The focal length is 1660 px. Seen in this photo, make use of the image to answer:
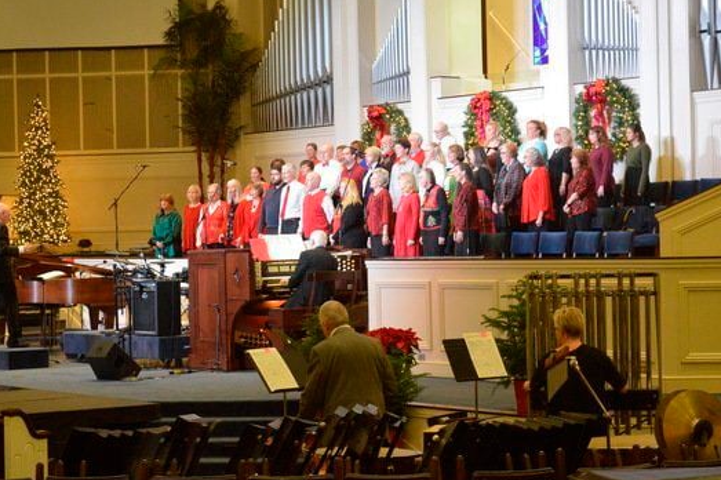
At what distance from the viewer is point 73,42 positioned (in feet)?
84.5

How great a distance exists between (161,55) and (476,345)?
16042 mm

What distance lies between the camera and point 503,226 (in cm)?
1769

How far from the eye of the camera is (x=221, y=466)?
452 inches

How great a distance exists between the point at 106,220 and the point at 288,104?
12.1 ft

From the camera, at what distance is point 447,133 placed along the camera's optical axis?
1926 cm

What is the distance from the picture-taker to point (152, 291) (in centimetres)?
1537

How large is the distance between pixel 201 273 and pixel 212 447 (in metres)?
3.72

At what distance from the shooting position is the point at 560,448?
660 centimetres

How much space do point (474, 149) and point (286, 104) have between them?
6231 millimetres

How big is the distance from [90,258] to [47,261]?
164 centimetres

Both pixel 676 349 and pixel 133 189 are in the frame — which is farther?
pixel 133 189

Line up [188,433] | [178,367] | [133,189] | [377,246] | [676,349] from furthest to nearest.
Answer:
[133,189] → [377,246] → [178,367] → [676,349] → [188,433]

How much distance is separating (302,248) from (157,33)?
10.2m

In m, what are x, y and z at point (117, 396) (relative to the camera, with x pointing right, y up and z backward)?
(-1.89, -1.22, -12.98)

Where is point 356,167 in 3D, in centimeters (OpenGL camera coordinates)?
(-5, 85, -1955)

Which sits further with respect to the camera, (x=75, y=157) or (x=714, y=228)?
(x=75, y=157)

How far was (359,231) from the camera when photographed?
61.0 ft

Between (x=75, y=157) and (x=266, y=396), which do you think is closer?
(x=266, y=396)

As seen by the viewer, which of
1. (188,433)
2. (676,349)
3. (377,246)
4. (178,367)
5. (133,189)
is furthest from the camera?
(133,189)

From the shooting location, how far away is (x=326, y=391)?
32.3 ft

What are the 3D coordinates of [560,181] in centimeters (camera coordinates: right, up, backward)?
(205, 60, -1710)

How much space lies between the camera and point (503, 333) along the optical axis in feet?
41.2
